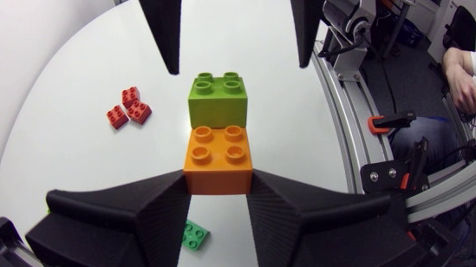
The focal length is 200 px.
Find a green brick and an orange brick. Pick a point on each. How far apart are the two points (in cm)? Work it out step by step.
Green brick: pixel (218, 100), depth ≈ 10.3 cm
Orange brick: pixel (218, 159), depth ≈ 9.2 cm
Offset across the image ≈ 2.9 cm
Depth offset = 10.3 − 9.2 = 1.1 cm
Distance = √(offset across the image² + depth offset²) = √(2.9² + 1.1²) = 3.1 cm
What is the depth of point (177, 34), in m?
0.112
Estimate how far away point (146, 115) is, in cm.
32.7
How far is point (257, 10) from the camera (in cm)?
50.6
